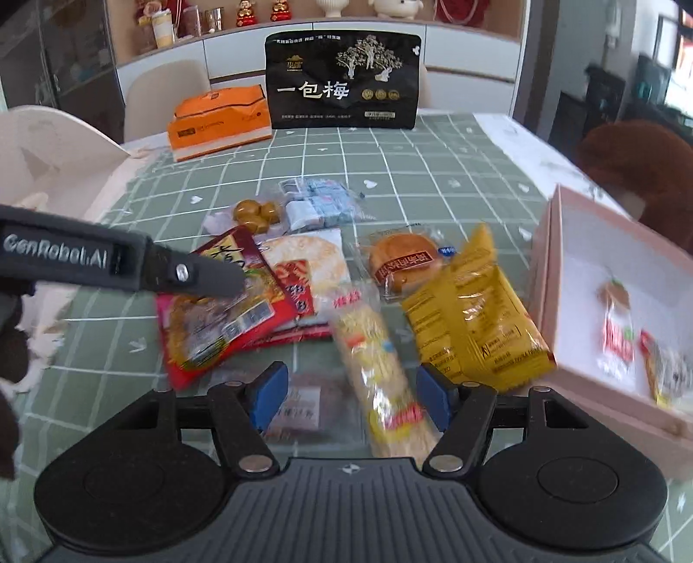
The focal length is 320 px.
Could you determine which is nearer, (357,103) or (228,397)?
(228,397)

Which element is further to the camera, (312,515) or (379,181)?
(379,181)

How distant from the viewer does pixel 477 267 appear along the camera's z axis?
0.158 meters

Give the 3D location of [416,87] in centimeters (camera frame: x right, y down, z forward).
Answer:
(10.3, -31.8, 42.4)

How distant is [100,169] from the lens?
422mm

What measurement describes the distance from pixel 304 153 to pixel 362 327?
0.301 meters

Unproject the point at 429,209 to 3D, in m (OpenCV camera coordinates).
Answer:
(0.079, -0.083, 0.314)

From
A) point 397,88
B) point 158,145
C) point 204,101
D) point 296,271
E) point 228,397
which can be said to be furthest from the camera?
point 158,145

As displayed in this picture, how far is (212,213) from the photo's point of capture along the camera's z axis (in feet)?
1.035

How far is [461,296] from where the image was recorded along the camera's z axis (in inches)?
6.24

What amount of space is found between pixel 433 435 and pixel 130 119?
1.402 metres

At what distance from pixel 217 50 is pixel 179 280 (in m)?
1.276

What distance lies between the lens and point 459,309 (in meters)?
0.157

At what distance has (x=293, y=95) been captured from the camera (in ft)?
1.440

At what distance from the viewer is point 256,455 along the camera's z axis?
0.189 feet

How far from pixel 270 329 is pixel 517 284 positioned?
7.81 inches

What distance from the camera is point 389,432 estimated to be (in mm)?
152

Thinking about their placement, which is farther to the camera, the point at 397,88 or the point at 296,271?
the point at 397,88

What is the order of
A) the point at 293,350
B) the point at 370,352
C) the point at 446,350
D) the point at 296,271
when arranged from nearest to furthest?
the point at 446,350 → the point at 370,352 → the point at 293,350 → the point at 296,271

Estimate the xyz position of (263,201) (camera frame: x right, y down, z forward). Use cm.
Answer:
(-9.2, -9.6, 32.6)

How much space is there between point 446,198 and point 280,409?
0.881ft

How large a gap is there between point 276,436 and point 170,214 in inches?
10.91

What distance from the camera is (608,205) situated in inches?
13.42
